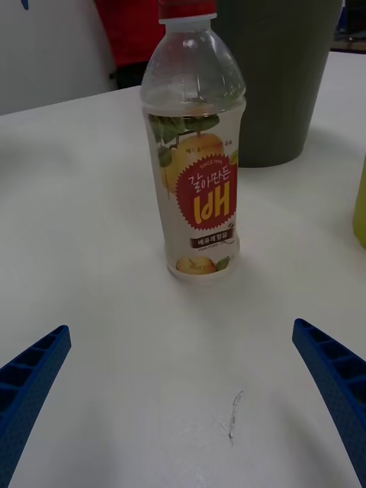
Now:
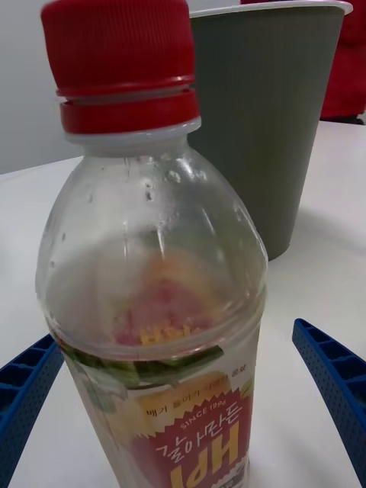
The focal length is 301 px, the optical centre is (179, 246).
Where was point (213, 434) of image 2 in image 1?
[215, 182]
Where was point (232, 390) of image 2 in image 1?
[225, 155]
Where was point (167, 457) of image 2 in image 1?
[193, 185]
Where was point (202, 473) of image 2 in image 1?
[209, 211]
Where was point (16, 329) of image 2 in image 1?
[92, 196]
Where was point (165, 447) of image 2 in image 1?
[192, 177]
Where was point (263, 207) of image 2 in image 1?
[279, 114]
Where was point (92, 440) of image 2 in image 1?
[146, 245]
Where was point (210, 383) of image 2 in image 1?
[214, 143]
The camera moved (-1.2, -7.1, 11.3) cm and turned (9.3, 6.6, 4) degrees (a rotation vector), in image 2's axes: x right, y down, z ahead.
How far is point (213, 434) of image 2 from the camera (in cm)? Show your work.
Match in image 1: (215, 182)
Lens distortion: small
Without the rotation = (215, 182) rotated by (-9.3, -6.6, -4) degrees = (177, 231)
Parallax in y = 231 − 434 = -203 px
Pixels from centre = 231 − 246 = -15 px
Depth = (focal length × move down − pixels from centre × move ahead) / parallax = (301 × (-7.1) − (-15) × 11.3) / (-203) = (-2137.1 − (-169.5)) / (-203) = -1967.6 / (-203) = 9.7 cm
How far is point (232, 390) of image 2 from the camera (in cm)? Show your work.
Match in image 1: (225, 155)
Lens distortion: small
Without the rotation = (225, 155) rotated by (-9.3, -6.6, -4) degrees = (184, 205)
Parallax in y = 205 − 390 = -185 px
Pixels from centre = 205 − 246 = -41 px
Depth = (focal length × move down − pixels from centre × move ahead) / parallax = (301 × (-7.1) − (-41) × 11.3) / (-185) = (-2137.1 − (-463.3)) / (-185) = -1673.8 / (-185) = 9.0 cm
